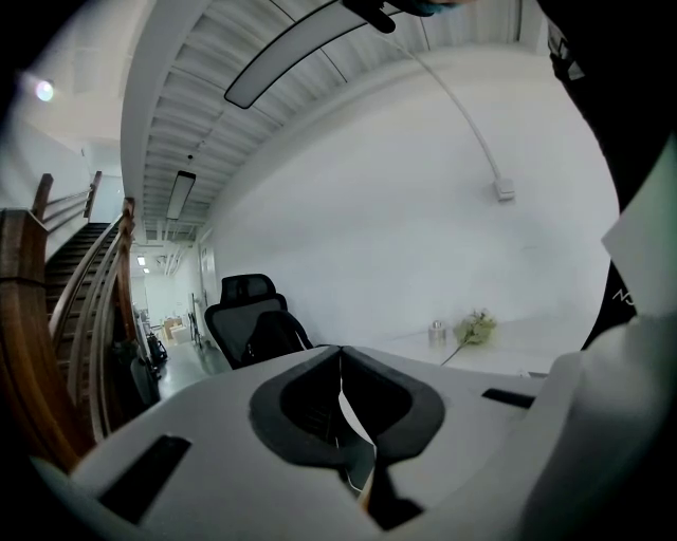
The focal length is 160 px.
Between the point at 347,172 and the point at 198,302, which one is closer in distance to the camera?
the point at 347,172

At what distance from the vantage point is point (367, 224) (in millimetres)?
830

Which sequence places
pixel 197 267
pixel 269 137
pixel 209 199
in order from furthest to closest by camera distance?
pixel 197 267 > pixel 209 199 > pixel 269 137

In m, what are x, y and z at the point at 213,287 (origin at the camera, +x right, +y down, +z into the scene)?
(-2.040, 0.267, 2.201)

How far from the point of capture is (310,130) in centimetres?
100.1

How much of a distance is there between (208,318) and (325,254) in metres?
0.76

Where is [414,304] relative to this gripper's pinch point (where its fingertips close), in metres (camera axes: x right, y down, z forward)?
(0.359, 0.109, 0.617)

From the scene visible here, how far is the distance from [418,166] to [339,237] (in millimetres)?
573

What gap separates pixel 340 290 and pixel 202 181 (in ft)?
7.87

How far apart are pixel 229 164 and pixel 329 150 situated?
1486mm

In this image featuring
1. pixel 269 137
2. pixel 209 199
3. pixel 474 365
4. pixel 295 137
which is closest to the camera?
pixel 474 365

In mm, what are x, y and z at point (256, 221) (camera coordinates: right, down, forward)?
(-784, -481, 1391)

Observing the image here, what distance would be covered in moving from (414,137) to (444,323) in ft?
3.14

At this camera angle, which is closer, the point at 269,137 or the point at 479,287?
the point at 479,287

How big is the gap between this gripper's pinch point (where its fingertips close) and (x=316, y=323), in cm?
100.9

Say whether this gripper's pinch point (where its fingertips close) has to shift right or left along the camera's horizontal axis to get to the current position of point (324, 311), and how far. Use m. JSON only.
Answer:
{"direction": "left", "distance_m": 0.102}

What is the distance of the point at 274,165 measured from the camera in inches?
48.53

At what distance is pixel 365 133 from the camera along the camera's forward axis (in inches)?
30.87

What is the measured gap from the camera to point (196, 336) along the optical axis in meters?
2.62

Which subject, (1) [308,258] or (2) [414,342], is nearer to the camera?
(2) [414,342]

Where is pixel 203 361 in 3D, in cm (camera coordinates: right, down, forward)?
(-233.7, 157.0, 205.0)

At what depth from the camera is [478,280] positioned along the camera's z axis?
567 millimetres

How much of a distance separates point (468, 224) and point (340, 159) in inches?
32.15

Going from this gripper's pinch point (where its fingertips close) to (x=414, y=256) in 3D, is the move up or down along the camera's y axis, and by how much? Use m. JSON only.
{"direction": "up", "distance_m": 0.127}

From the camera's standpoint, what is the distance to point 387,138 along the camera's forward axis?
72.1 centimetres

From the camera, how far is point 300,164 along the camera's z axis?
1.06 meters

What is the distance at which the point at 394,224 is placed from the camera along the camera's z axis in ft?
2.48
